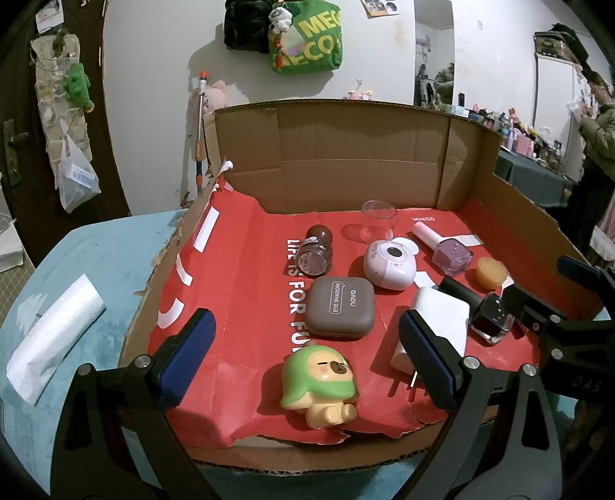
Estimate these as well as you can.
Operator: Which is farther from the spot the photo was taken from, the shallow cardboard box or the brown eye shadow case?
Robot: shallow cardboard box
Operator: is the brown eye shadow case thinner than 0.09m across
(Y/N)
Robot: Y.
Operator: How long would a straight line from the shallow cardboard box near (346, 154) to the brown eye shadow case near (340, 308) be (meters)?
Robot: 0.180
